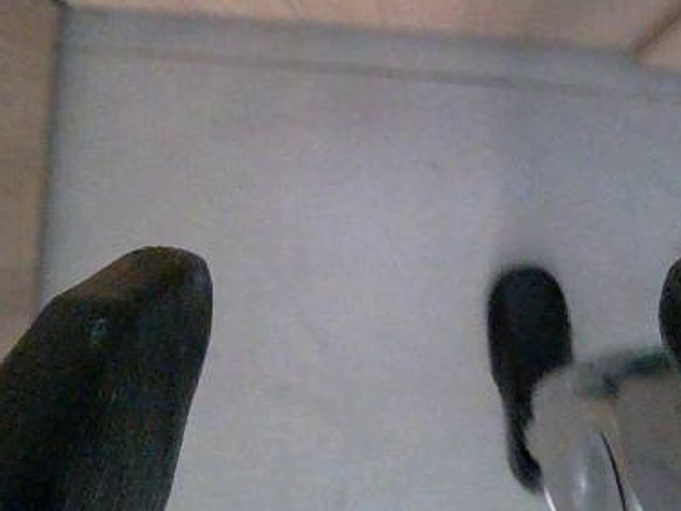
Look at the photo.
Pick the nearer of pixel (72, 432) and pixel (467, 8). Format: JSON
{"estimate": "pixel (72, 432)"}
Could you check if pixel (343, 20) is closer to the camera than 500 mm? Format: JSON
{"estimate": false}
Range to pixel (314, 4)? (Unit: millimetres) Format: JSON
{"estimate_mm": 573}
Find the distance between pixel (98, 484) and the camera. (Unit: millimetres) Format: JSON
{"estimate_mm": 66}
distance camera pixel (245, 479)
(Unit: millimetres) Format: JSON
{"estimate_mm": 680}
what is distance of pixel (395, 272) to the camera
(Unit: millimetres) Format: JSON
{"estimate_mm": 647}
